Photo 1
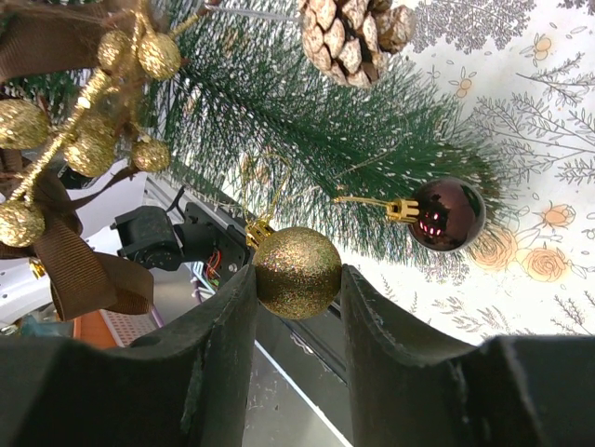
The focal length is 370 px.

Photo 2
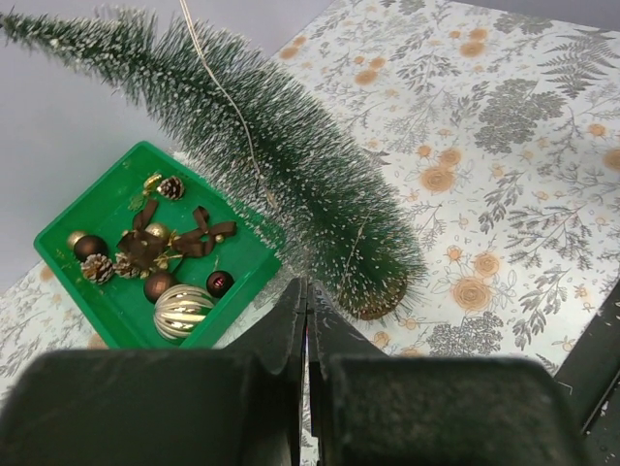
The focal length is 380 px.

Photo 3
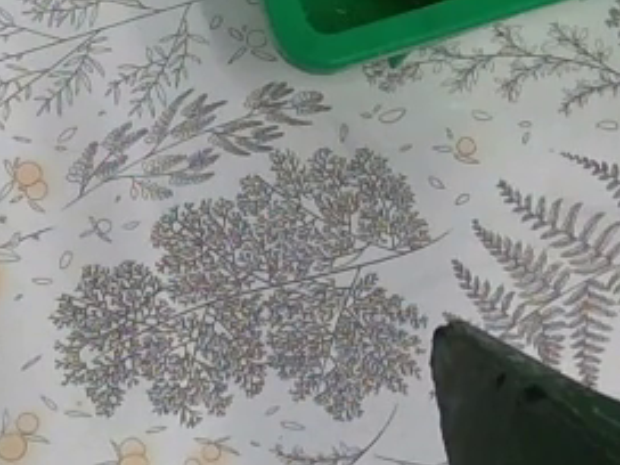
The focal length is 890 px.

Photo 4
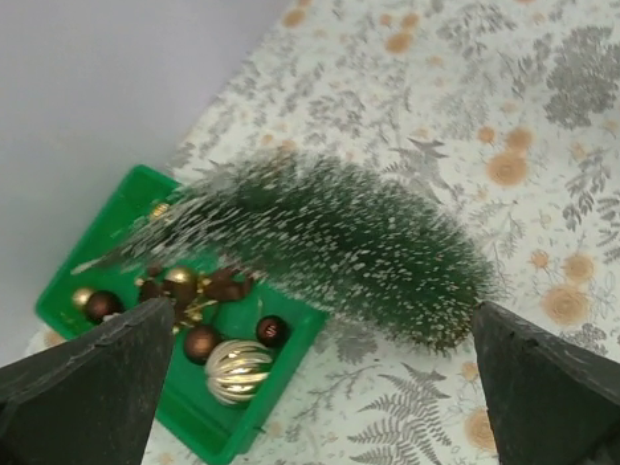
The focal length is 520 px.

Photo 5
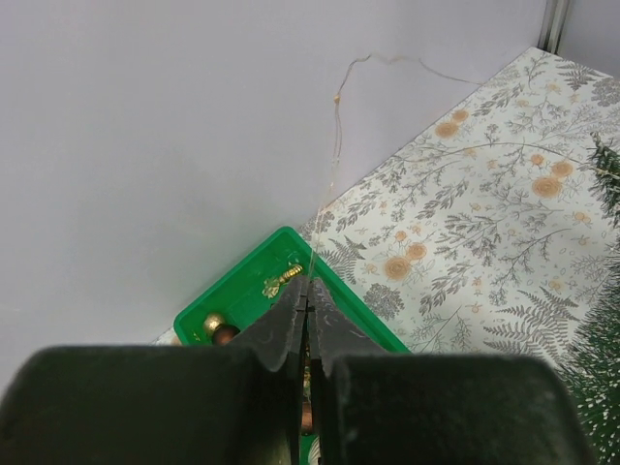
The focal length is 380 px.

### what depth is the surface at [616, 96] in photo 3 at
About 38.0 cm

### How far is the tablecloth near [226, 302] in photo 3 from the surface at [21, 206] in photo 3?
About 8.9 cm

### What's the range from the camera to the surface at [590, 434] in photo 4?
About 8.0 cm

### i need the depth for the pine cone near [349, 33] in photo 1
About 12.3 cm

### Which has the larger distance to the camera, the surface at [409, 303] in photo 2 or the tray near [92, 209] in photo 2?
The tray near [92, 209] in photo 2

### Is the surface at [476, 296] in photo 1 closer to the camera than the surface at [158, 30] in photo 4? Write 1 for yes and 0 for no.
1

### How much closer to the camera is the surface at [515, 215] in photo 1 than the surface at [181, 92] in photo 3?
5.7 cm

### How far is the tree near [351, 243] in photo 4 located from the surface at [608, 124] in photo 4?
About 43.1 cm

